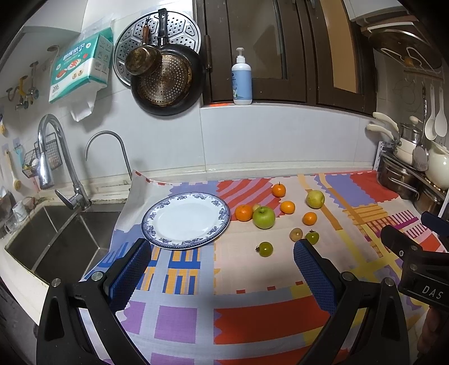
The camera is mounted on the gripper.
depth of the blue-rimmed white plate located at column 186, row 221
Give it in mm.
409
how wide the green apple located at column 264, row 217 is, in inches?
1.9
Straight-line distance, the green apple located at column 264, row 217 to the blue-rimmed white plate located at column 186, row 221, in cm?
18.6
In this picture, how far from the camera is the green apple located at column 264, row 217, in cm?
34.9
